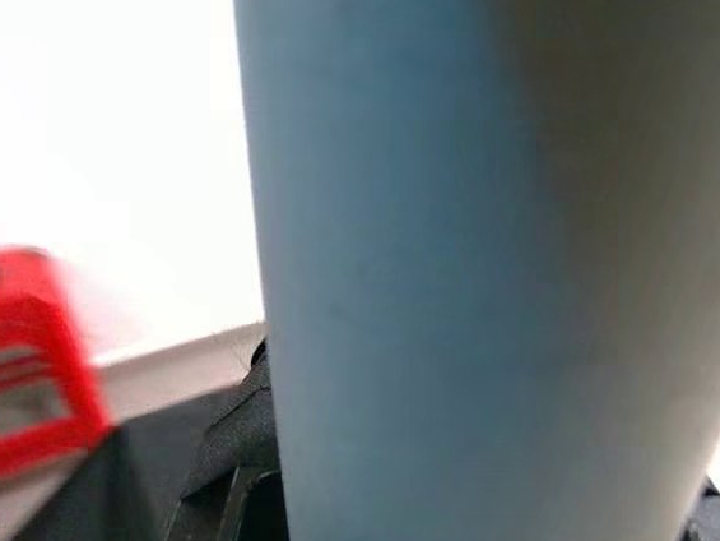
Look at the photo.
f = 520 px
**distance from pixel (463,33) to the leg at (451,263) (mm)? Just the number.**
17

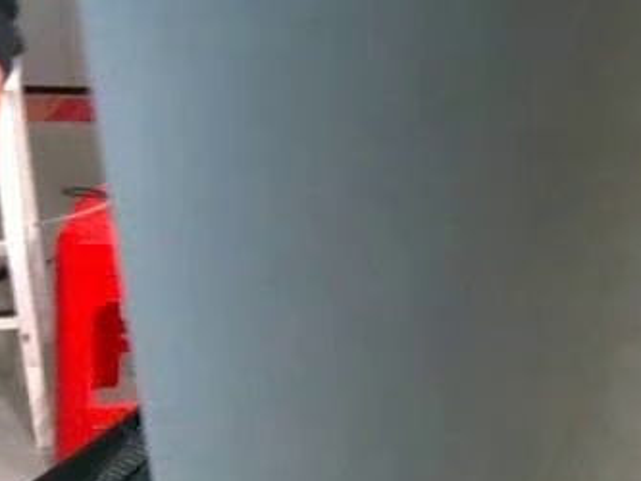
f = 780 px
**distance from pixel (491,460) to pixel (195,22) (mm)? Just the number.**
32

